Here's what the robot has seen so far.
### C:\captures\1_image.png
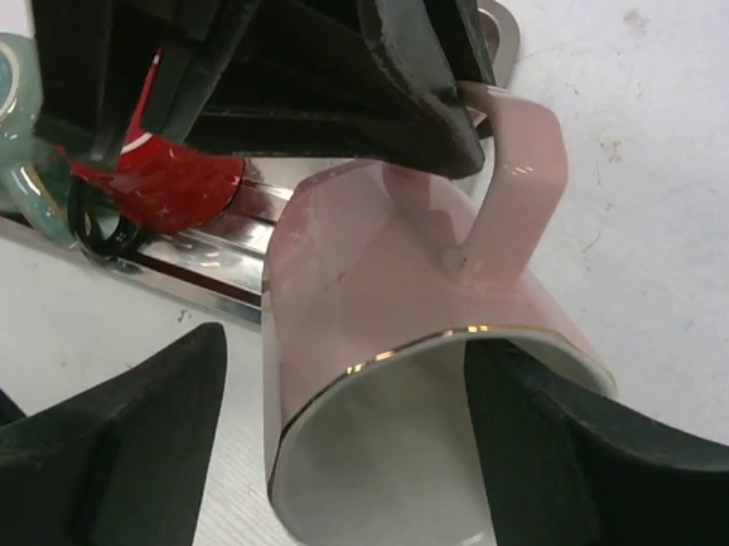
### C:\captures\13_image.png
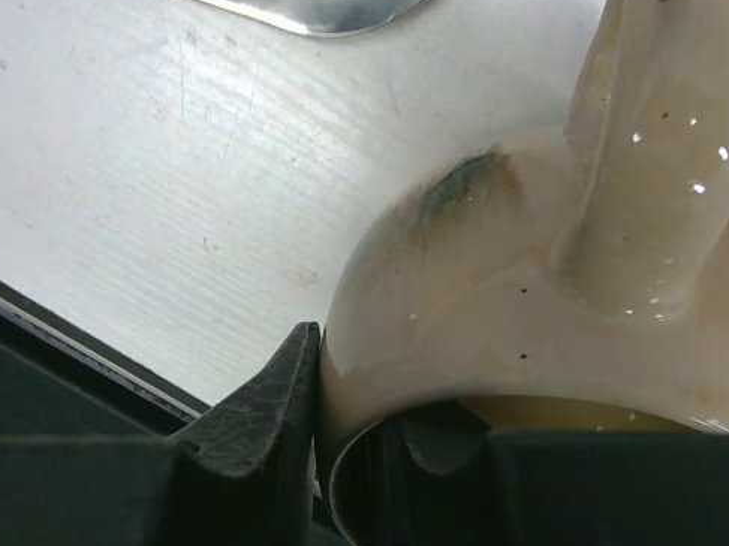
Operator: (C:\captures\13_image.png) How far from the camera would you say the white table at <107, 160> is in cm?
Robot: 18.3 cm.
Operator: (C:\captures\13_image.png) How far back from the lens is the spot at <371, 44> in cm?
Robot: 15.8 cm.
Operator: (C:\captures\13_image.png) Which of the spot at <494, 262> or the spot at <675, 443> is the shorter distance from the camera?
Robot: The spot at <675, 443>.
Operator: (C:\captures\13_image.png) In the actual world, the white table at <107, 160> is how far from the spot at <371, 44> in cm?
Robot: 9.1 cm.
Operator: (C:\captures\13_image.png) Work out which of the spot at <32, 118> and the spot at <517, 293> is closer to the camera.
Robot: The spot at <517, 293>.
